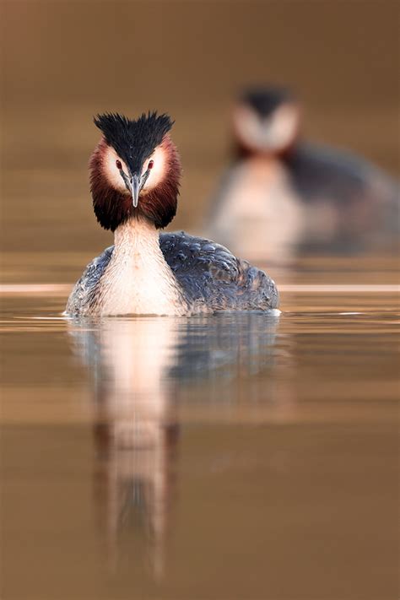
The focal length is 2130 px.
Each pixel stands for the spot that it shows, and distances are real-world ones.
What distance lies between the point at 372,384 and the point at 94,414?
181 cm

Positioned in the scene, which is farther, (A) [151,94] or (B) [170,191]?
(A) [151,94]

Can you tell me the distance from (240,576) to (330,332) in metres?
6.41

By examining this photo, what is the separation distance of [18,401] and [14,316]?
419cm

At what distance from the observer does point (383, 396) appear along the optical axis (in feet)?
36.7

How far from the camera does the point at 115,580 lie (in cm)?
772

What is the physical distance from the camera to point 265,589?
24.9 ft

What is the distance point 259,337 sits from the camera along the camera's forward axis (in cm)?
1379

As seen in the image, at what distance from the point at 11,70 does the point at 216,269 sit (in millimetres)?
50257

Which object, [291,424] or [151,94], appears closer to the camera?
[291,424]

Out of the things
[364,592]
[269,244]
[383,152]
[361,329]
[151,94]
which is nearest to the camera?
[364,592]

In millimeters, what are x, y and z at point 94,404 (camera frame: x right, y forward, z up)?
(-540, 10836, -533)

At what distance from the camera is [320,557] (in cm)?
800

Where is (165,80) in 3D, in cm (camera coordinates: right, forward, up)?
(-104, 6438, 664)

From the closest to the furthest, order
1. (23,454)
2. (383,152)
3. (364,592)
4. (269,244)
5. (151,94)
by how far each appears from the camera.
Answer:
(364,592) → (23,454) → (269,244) → (383,152) → (151,94)

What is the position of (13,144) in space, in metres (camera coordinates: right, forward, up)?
(-3.59, 40.88, 2.99)

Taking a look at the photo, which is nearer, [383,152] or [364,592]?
[364,592]

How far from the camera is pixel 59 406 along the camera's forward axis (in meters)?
10.8

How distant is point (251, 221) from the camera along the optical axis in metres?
28.7

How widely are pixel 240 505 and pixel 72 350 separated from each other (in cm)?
448

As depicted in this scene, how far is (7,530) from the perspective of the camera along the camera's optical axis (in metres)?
8.43

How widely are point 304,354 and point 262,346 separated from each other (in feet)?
1.52

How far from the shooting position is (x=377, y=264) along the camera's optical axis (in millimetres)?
20281
